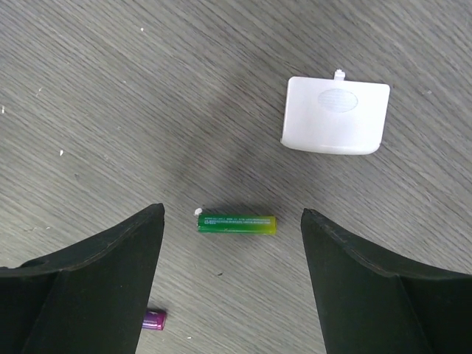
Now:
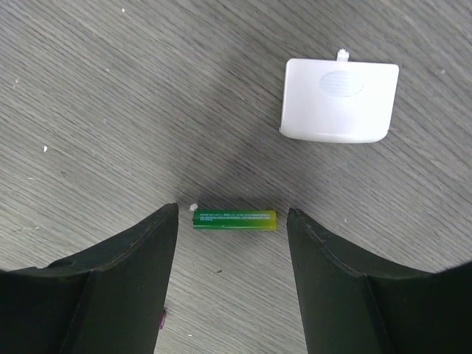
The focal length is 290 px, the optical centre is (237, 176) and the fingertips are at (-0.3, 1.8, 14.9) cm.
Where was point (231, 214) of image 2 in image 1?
[233, 219]
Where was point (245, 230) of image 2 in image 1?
[246, 234]
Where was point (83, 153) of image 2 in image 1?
[97, 158]
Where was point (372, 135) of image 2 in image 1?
[365, 148]
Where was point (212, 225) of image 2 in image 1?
[215, 228]
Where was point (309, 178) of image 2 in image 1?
[307, 186]
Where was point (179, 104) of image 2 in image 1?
[189, 114]
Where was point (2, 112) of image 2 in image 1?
[23, 117]
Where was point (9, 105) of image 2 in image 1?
[31, 112]
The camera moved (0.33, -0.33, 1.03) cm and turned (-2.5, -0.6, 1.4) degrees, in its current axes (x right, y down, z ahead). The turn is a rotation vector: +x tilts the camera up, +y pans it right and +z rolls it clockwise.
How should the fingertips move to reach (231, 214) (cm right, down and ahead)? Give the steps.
Same point in image 1: (233, 219)
Lens distortion: small
Without the rotation = (233, 219) rotated by (2.5, 0.6, -1.4) degrees = (237, 206)
Parallax in y = 206 − 214 = -8 px, too small to triangulate
Estimated depth ≈ 14.7 cm
Right of the camera = (x − centre x) × depth / focal length = (231 − 237) × 14.7 / 290 = -0.3 cm
Down from the camera = (y − centre y) × depth / focal length = (214 − 176) × 14.7 / 290 = 1.9 cm
From the fingertips = (right, down, depth) − fingertips = (-0.3, 1.9, 14.7) − (-0.3, 1.8, 14.9) = (0.0, 0.1, -0.2) cm
Between the fingers? yes
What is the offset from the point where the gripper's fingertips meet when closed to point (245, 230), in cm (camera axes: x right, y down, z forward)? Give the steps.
Same point in image 1: (246, 234)
Lens distortion: small
Without the rotation = (246, 234) rotated by (2.5, 0.6, -1.4) degrees = (250, 221)
Parallax in y = 221 − 230 = -9 px, too small to triangulate
Estimated depth ≈ 15.9 cm
Right of the camera = (x − centre x) × depth / focal length = (245 − 237) × 15.9 / 290 = 0.4 cm
Down from the camera = (y − centre y) × depth / focal length = (230 − 176) × 15.9 / 290 = 3.0 cm
From the fingertips = (right, down, depth) − fingertips = (0.4, 3.0, 15.9) − (-0.3, 1.8, 14.9) = (0.7, 1.2, 1.0) cm
Between the fingers? maybe
